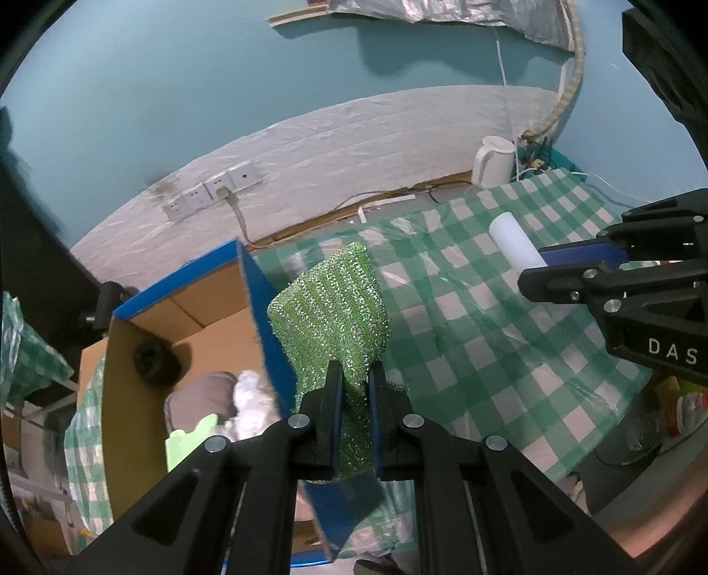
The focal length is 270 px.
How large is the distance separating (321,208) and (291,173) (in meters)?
0.19

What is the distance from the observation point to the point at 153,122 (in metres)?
0.47

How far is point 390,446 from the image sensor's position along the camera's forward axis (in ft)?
0.23

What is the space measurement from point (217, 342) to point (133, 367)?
5.25 inches

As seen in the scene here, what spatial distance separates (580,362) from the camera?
0.24m

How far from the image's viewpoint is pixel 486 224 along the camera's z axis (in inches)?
14.61

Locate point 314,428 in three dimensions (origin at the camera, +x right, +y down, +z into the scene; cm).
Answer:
(-1.2, 4.1, 7.8)

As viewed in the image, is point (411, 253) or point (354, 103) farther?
point (354, 103)

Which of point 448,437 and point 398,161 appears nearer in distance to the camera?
point 448,437

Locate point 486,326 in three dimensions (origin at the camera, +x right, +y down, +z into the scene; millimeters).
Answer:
(160, 34, 294)

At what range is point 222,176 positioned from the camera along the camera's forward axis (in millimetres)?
701

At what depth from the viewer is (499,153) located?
69.0 cm

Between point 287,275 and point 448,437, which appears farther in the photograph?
point 287,275

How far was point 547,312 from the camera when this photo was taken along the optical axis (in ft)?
0.95

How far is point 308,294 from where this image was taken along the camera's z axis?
0.13 metres

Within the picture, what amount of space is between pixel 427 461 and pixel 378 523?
0.21 meters

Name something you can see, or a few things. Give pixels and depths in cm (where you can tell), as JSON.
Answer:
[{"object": "blue cardboard box", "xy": [261, 305]}, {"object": "glittery green scrub cloth", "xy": [332, 310], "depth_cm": 12.9}, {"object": "light green cloth", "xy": [190, 438], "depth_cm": 23.3}]

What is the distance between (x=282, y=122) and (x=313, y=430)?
795mm
